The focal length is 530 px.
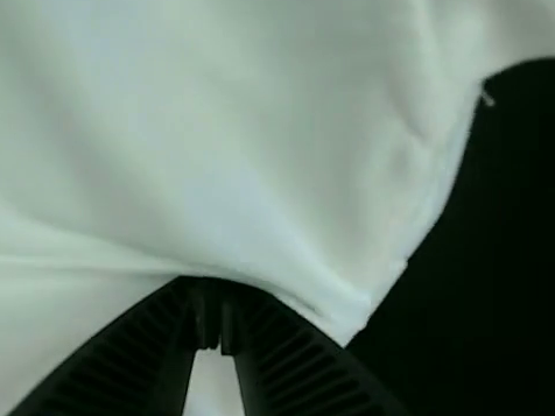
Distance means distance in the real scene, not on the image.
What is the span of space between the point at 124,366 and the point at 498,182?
9.4cm

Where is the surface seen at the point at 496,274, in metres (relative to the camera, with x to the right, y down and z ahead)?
(0.055, 0.017, 0.140)

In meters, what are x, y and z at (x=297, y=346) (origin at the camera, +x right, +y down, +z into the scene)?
(0.004, 0.030, 0.115)

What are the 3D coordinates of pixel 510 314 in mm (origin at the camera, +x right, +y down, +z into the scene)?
(61, 28, 145)

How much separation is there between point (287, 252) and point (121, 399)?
0.207ft

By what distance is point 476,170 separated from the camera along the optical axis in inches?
5.18

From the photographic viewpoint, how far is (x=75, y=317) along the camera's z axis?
148 millimetres

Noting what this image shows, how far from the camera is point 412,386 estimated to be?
15.5 centimetres

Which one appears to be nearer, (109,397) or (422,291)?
(109,397)

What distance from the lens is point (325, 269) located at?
153 millimetres

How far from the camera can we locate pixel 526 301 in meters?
0.144

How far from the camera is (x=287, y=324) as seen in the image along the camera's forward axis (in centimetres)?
12.2

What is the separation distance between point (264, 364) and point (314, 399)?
14 millimetres

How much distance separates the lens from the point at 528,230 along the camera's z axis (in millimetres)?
135

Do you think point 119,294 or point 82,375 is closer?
point 82,375

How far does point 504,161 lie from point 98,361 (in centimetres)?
10.1

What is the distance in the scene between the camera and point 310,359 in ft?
0.367

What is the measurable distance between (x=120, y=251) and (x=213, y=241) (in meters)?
0.026

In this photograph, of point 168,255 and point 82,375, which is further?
point 168,255

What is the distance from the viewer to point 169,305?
12.7cm

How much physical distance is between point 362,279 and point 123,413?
0.080 metres
